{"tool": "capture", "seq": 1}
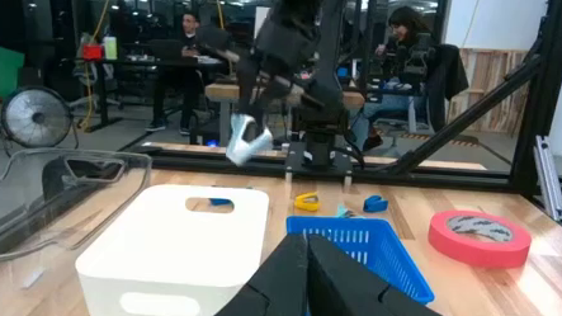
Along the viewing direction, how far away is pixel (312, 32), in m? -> 0.505 m from the camera.
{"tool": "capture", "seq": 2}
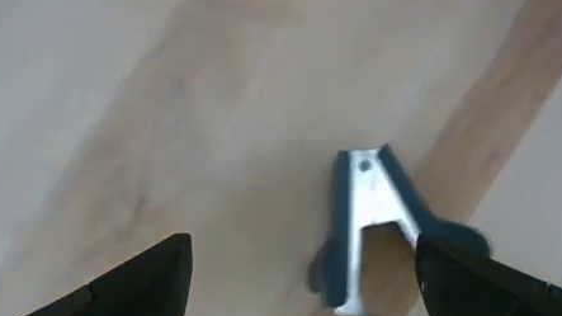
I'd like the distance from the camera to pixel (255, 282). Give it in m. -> I'd estimate 0.144 m.
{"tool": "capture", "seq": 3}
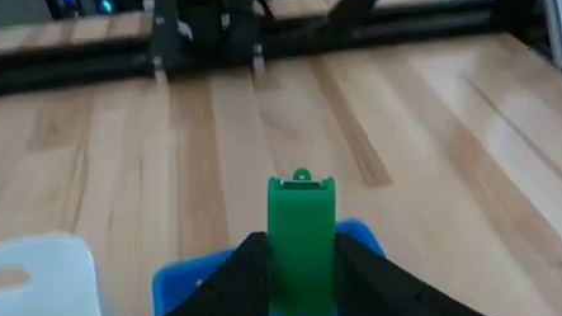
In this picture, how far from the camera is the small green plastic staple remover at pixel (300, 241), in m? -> Looks like 0.107 m.
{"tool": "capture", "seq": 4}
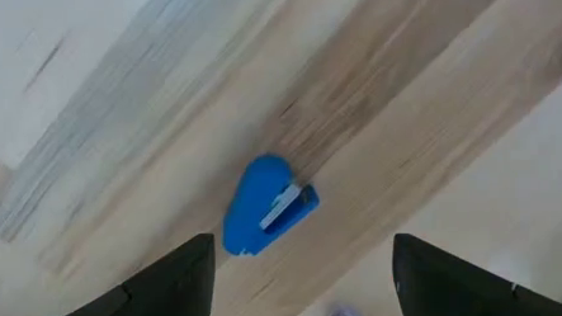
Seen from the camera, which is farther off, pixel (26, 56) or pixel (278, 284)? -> Pixel (278, 284) is the farther one.
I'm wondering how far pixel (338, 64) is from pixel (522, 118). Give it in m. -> approx 0.079 m
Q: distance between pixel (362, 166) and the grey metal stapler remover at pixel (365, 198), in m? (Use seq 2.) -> About 0.011 m apart.
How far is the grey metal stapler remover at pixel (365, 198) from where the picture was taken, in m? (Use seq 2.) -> Depth: 0.131 m.
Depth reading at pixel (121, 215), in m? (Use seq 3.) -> Close to 0.303 m.
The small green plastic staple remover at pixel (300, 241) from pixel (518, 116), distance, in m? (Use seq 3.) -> Roughly 0.354 m.
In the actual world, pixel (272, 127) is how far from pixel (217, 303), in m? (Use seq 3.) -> Best guess: 0.320 m.
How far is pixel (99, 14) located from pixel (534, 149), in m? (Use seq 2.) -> The distance is about 0.165 m.
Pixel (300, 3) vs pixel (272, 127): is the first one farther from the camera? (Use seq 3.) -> yes
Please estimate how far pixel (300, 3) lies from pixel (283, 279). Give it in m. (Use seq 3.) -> ~0.538 m
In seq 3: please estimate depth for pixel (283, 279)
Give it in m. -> Looks like 0.107 m.
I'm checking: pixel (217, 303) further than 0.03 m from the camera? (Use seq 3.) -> yes
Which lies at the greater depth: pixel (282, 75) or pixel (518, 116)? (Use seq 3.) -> Pixel (282, 75) is the farther one.
